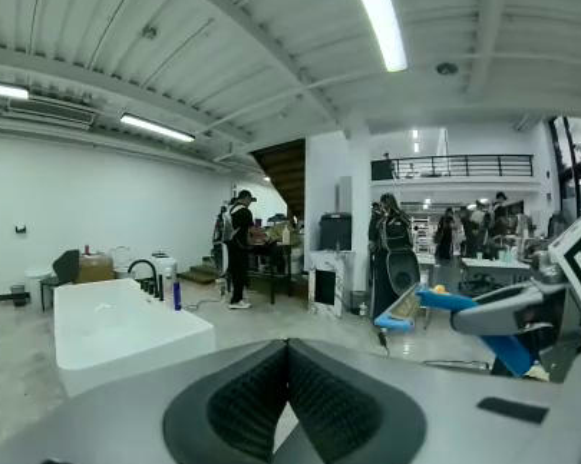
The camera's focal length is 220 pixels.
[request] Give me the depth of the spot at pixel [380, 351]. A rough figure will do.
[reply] 6 ft
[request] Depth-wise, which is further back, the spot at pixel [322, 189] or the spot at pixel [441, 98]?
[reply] the spot at pixel [322, 189]
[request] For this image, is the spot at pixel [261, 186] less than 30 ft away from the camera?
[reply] yes
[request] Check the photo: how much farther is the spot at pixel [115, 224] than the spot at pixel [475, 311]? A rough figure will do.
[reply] 10 ft
